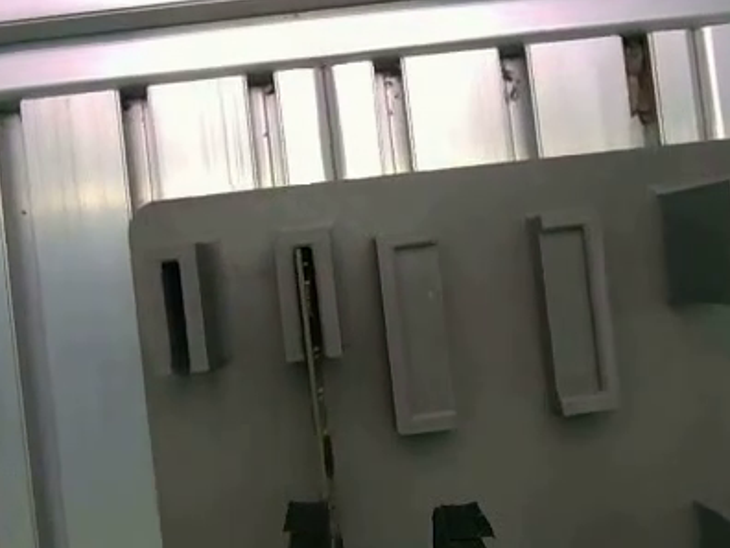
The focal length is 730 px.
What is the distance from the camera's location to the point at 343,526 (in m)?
0.218

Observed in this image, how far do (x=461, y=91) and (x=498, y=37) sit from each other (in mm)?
21

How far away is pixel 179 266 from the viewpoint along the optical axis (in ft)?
0.640

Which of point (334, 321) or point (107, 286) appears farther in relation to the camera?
point (107, 286)

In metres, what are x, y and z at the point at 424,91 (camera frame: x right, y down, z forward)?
(0.019, -0.057, 0.228)

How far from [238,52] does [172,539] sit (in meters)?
0.150

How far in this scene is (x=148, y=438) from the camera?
0.732 feet

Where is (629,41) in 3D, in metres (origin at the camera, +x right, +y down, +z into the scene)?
(0.085, -0.075, 0.235)

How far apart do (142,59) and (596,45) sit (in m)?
0.143

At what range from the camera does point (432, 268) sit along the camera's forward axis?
211 mm

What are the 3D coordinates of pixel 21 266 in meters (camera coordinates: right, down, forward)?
(-0.108, -0.002, 0.224)

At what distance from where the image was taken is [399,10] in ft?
0.748

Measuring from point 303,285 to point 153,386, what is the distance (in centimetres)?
5.9

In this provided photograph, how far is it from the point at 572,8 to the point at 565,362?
111 mm

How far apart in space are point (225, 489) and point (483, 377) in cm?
8.4

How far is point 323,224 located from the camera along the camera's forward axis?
0.713 feet

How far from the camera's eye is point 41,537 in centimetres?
22.4

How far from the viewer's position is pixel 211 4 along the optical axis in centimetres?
22.4

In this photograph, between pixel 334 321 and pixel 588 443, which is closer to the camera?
pixel 334 321

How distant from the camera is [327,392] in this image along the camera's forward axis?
0.714 ft

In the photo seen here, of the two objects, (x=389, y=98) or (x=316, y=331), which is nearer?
(x=316, y=331)
